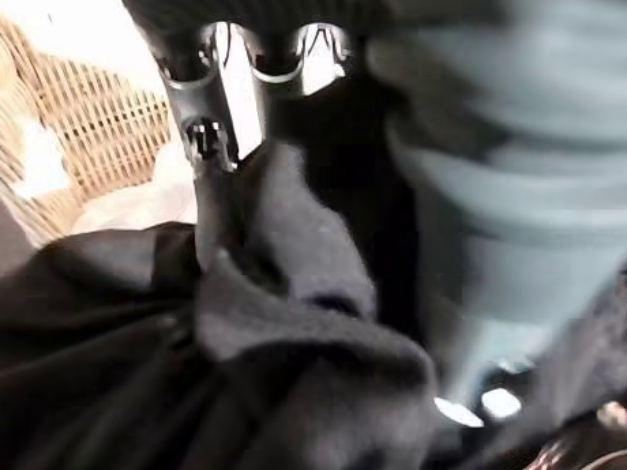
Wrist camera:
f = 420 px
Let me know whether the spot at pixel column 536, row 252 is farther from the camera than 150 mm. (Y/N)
N
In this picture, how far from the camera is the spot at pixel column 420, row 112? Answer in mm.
64
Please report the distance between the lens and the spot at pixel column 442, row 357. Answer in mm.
89
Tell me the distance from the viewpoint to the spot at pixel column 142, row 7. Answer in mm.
77
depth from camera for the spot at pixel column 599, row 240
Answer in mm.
69
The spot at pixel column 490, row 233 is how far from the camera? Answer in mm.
70
